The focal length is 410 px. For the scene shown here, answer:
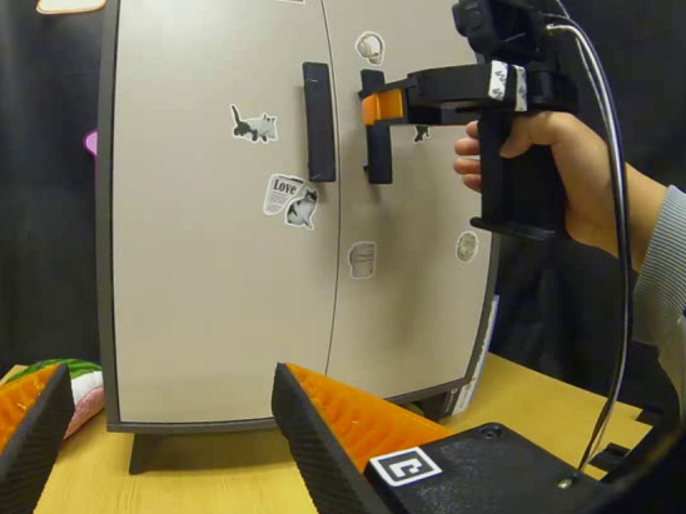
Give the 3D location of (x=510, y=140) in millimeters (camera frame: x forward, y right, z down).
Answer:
(298, 146, -94)

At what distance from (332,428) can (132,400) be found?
380 mm

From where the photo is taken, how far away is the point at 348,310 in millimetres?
487

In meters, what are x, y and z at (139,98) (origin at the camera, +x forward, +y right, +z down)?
(0.335, -0.197, -0.184)

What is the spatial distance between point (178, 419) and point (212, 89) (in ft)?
1.432

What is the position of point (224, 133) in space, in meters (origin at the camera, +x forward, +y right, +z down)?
(0.383, -0.118, -0.146)

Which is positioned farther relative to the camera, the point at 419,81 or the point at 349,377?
the point at 349,377

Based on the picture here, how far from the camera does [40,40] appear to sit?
0.563 m

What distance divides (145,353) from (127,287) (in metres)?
0.090

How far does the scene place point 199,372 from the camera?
420 mm

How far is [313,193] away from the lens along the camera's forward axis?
0.438 metres

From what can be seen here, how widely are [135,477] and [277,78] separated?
0.613 metres

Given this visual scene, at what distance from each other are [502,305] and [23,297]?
1279 millimetres

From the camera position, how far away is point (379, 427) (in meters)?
0.115

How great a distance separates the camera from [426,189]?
1.654 feet

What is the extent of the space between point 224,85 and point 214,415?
1.434 feet

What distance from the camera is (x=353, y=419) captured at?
0.395ft

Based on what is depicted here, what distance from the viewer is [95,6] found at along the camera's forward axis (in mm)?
593

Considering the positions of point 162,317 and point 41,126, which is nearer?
point 162,317

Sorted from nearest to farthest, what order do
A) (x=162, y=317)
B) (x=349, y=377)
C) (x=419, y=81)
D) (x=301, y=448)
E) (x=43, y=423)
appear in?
1. (x=43, y=423)
2. (x=301, y=448)
3. (x=419, y=81)
4. (x=162, y=317)
5. (x=349, y=377)

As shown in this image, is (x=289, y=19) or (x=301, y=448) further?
(x=289, y=19)

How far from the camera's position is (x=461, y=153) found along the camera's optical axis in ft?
1.284

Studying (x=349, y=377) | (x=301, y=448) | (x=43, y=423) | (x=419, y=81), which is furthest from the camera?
(x=349, y=377)
